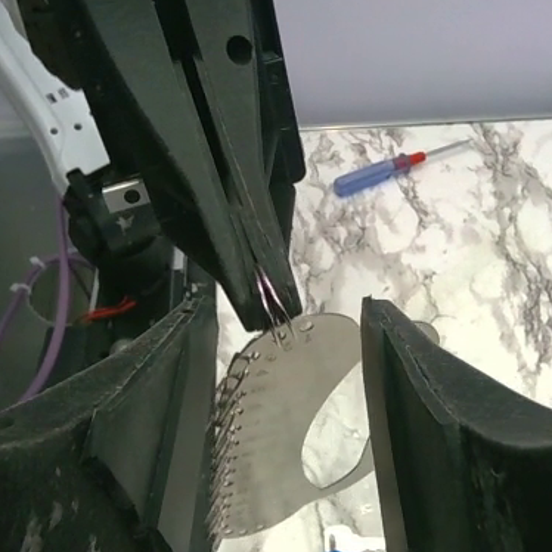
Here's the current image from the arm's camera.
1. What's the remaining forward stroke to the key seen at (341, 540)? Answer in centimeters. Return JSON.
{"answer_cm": 2}
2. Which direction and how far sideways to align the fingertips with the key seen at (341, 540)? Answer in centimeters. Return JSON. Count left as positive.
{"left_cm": -3}
